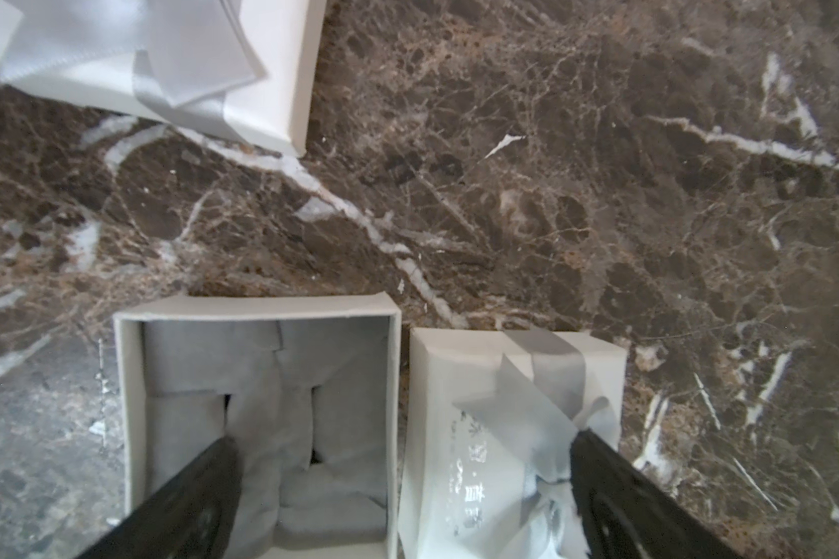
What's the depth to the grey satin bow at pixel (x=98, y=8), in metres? about 0.074 m
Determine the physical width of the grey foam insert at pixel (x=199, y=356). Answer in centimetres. about 1.8 cm
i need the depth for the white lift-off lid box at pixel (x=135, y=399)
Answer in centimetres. about 8.6 cm
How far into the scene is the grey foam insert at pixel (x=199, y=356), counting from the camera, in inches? about 3.5 in
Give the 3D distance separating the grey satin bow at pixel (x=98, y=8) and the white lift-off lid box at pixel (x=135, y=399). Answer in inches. about 3.4 in
